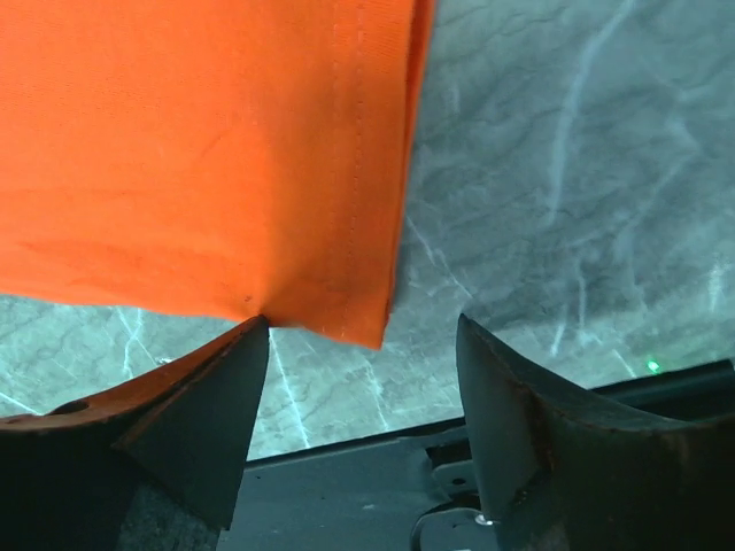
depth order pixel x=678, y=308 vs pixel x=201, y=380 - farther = Pixel x=678, y=308
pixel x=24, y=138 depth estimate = 119 mm
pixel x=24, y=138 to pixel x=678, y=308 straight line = 193 mm
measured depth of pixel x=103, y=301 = 155 mm
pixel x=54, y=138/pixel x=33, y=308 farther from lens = Pixel x=33, y=308
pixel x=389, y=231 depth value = 126 mm
